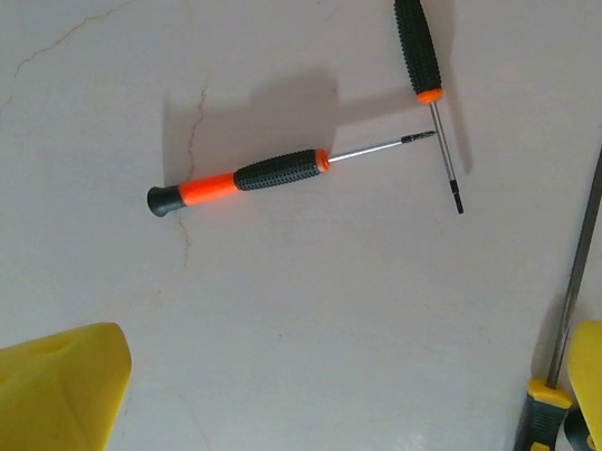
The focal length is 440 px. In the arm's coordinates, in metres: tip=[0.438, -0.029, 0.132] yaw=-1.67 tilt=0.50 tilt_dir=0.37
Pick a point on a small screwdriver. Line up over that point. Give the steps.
Small screwdriver: at (301, 165)
Where the gripper would land: (406, 256)
Gap right in the image ≈ -0.045 m
Gap up in the image ≈ 0.042 m
Image right, in the arm's axes = (cos(yaw), sin(yaw)) = (cos(-1.67), sin(-1.67)) = (-0.099, -0.995)
Image up, in the arm's axes = (-sin(yaw), cos(yaw)) = (0.995, -0.099)
Move = gap right × image right + gap up × image up = -0.045 × (-0.099, -0.995) + 0.042 × (0.995, -0.099) = (0.046, 0.041) m
New position = tip + move = (0.438, -0.029) + (0.046, 0.041) = (0.484, 0.012) m
Distance to move = √(0.046² + 0.041²) = 0.062 m
Lined up already (within 0.02 m)? 0.062 ≥ 0.02, so no
